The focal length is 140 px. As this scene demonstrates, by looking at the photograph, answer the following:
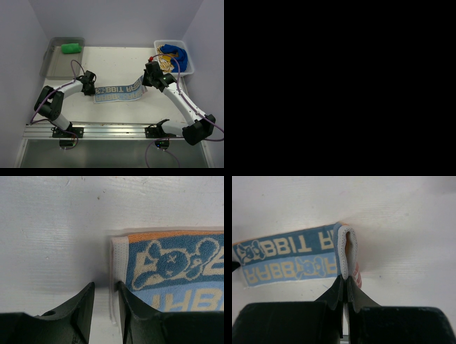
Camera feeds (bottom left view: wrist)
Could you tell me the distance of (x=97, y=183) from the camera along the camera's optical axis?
0.107 meters

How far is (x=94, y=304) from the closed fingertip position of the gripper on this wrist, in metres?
0.035

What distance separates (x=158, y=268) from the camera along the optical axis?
0.141m

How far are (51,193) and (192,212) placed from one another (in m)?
0.126

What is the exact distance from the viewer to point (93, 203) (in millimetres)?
113

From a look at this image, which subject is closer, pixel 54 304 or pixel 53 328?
pixel 53 328

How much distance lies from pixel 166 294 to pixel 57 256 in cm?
12.8

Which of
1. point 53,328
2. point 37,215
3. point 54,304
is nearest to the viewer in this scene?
point 53,328

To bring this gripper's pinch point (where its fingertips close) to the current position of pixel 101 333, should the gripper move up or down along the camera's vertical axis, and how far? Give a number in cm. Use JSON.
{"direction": "down", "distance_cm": 7.6}

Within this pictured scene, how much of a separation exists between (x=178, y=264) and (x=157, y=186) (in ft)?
0.257

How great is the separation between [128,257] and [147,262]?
0.021m

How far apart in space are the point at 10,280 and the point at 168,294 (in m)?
0.171

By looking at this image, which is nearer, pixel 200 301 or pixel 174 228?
pixel 174 228

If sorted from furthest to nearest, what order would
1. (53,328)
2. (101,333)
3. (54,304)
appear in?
(101,333)
(54,304)
(53,328)

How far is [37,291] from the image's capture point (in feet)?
0.471

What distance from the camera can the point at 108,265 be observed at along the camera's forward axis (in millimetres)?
140

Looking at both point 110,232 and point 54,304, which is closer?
point 110,232

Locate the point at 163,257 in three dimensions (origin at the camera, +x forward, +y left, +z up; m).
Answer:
(0.135, -0.049, 0.004)

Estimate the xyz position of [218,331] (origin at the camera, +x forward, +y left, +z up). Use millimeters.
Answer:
(31, -24, -16)

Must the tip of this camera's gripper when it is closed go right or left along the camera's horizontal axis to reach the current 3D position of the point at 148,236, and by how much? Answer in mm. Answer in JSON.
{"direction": "right", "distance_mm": 40}

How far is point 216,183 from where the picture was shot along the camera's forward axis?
0.119 metres

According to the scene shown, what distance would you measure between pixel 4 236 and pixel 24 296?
66mm

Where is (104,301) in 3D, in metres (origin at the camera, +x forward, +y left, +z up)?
(0.162, 0.011, -0.048)

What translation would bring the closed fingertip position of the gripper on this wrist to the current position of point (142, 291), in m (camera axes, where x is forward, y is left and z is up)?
(0.006, -0.041, -0.010)

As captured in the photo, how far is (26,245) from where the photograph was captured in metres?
0.121

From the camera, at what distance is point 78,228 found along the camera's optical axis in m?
0.120

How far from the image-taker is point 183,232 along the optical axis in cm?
13.0
